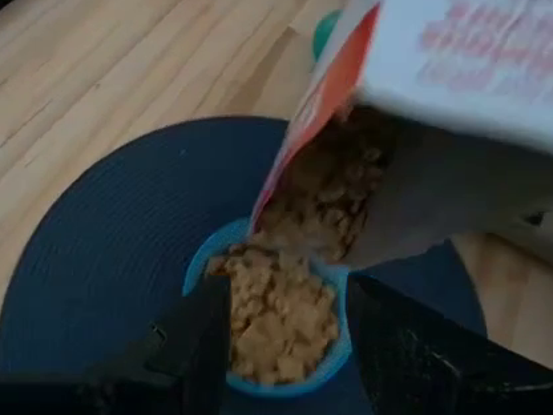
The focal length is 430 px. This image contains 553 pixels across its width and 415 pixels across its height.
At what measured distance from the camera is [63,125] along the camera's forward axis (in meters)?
0.377

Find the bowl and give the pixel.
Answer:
[197,266]

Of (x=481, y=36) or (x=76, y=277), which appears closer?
(x=481, y=36)

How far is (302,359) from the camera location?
0.283 m

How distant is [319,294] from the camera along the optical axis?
0.308 metres

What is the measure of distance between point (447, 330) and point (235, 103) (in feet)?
1.257

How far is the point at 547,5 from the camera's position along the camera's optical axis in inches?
3.88

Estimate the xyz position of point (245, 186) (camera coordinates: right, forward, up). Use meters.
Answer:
(-0.028, 0.384, 0.018)

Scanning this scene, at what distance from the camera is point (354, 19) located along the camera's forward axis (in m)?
0.115

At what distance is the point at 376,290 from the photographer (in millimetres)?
93

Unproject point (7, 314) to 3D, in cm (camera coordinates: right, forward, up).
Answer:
(-19.3, 29.4, -7.7)

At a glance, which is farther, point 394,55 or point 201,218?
point 201,218

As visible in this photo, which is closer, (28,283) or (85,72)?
(28,283)

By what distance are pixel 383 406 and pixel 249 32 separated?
0.462 metres

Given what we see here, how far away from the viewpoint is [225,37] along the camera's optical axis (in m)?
0.468

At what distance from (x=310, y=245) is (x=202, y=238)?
14.6 cm

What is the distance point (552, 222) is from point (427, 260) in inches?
4.10

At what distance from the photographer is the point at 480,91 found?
0.092m
